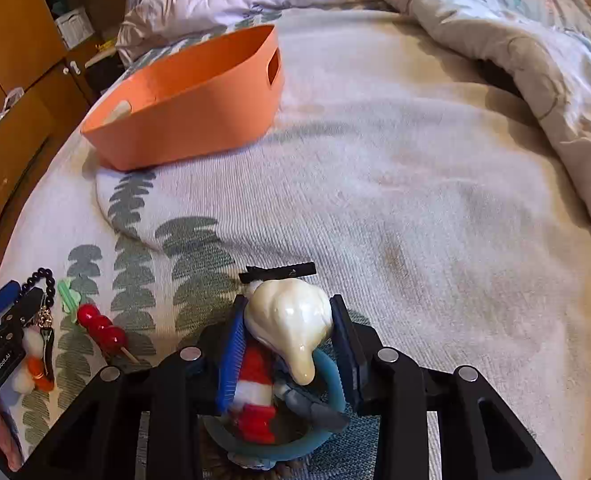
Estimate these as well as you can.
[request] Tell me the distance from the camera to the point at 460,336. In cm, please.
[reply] 11.3
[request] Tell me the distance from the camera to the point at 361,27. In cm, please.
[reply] 36.7
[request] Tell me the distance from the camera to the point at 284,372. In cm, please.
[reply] 9.7
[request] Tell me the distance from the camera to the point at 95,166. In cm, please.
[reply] 24.6
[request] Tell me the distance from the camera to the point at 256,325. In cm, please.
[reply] 9.9
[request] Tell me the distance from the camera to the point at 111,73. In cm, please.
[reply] 94.0
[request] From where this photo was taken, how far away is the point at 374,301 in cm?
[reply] 13.3
